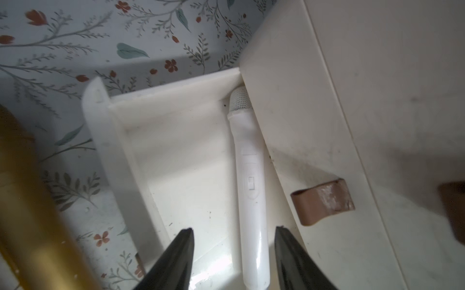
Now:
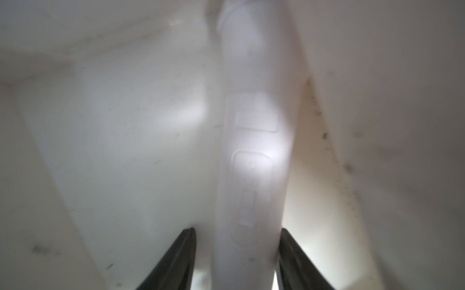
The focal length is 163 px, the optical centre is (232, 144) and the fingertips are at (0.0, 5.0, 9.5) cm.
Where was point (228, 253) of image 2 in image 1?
[247, 203]
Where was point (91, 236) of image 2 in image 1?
[161, 207]
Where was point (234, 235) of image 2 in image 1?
[248, 195]
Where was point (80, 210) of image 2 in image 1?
[157, 193]
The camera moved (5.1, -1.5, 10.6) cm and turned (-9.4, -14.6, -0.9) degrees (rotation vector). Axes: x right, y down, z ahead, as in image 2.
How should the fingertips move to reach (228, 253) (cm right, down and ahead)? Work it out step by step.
Match in image 1: (247, 203)
Lens distortion: small
Without the rotation = (247, 203) rotated by (9.4, 14.6, 0.9) degrees = (288, 177)
Shift in y = 177 − 253 = -76 px
Pixels from centre = 177 − 144 = 33 px
Depth = (focal length × move down − pixels from centre × move ahead) ÷ shift = (163 × (-1.5) − 33 × 10.6) ÷ (-76) = (-244.5 − 349.8) ÷ (-76) = -594.3 ÷ (-76) = 7.8 cm
Right of the camera ≈ -0.2 cm
Down from the camera ≈ 4.9 cm
Offset = (right, down, depth) − fingertips = (-0.2, 4.9, 7.8) − (0.0, 5.0, 9.5) = (-0.2, -0.1, -1.7) cm
Between the fingers? yes
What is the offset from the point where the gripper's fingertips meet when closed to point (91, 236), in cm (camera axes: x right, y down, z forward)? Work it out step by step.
Match in image 1: (161, 207)
Lens distortion: small
Without the rotation = (161, 207) rotated by (9.4, 14.6, 0.9) degrees = (208, 174)
Shift in x = 208 − 91 = 117 px
Pixels from centre = 208 − 232 = -24 px
Depth = (focal length × move right − pixels from centre × move ahead) ÷ shift = (163 × 5.1 − (-24) × 10.6) ÷ 117 = (831.3 − (-254.4)) ÷ 117 = 1085.7 ÷ 117 = 9.3 cm
Right of the camera ≈ -8.1 cm
Down from the camera ≈ 4.9 cm
Offset = (right, down, depth) − fingertips = (-8.1, 4.9, 9.3) − (0.0, 5.0, 9.5) = (-8.1, -0.1, -0.2) cm
Between the fingers? no
